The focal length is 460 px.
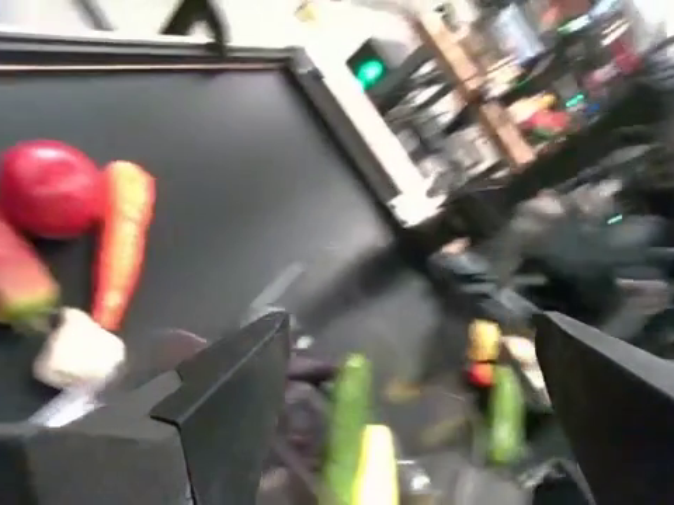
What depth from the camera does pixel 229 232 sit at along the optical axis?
497mm

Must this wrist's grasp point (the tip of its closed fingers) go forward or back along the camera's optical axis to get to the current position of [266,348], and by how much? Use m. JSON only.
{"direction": "back", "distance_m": 0.021}

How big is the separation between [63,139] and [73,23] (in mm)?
1565

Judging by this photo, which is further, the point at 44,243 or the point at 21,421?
the point at 44,243

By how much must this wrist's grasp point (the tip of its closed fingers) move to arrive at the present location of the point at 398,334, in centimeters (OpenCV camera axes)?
(6.3, 9.0, 49.9)

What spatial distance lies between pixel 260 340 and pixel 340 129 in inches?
27.66

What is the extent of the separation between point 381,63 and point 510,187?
5.936ft

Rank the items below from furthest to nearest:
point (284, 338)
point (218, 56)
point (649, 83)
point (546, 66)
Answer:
point (546, 66) → point (218, 56) → point (649, 83) → point (284, 338)

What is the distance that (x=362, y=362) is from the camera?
0.47 m

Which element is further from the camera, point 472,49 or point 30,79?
point 472,49

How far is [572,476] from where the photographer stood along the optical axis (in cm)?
74.1

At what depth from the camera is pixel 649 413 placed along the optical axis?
0.07 meters

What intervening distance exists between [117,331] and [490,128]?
5.127 feet

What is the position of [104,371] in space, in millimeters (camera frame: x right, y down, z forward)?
(-157, 81, 322)

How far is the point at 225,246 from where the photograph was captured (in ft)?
1.59

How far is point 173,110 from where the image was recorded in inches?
20.85

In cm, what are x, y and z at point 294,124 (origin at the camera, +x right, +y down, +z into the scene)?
(-6.2, -19.0, 68.3)

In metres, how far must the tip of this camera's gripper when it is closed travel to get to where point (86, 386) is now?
0.29

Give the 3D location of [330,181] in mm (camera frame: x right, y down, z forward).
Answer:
(-8, -104, 676)

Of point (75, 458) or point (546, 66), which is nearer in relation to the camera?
point (75, 458)

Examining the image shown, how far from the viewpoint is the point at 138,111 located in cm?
49.5

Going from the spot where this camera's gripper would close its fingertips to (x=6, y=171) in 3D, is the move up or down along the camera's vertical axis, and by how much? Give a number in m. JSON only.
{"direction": "up", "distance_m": 0.075}

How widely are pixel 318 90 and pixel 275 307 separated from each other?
16.93 inches

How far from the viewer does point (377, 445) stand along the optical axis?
0.46m

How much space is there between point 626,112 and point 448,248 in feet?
1.01

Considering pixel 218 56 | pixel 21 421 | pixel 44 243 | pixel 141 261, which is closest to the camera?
pixel 21 421

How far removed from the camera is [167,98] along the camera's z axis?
53.3cm
